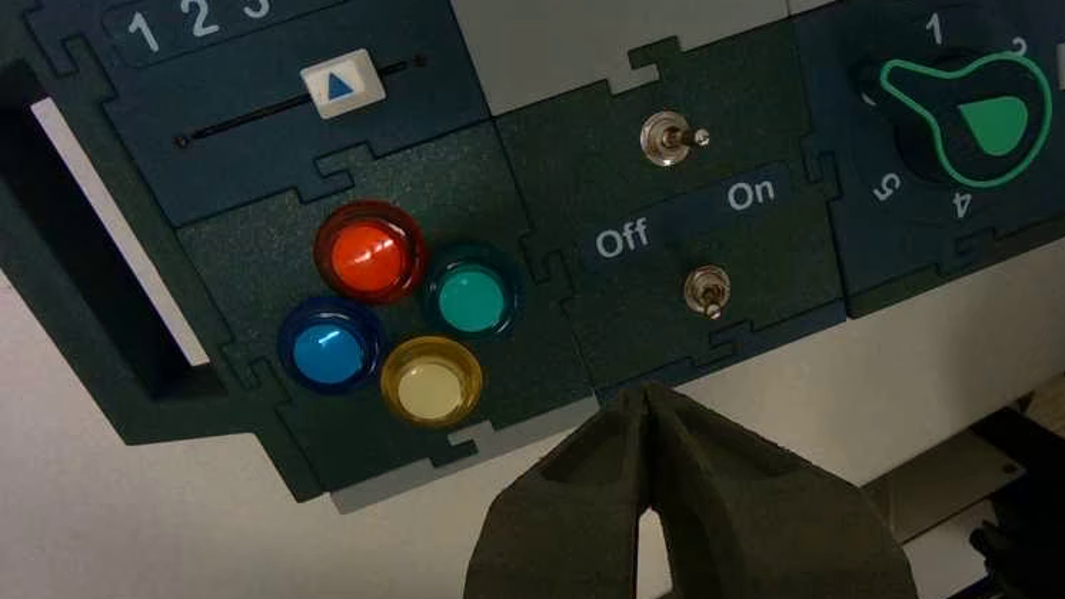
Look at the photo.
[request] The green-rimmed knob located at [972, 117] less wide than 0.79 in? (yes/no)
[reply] no
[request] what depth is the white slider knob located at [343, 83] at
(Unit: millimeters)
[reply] 164
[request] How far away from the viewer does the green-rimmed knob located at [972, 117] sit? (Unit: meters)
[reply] 0.194
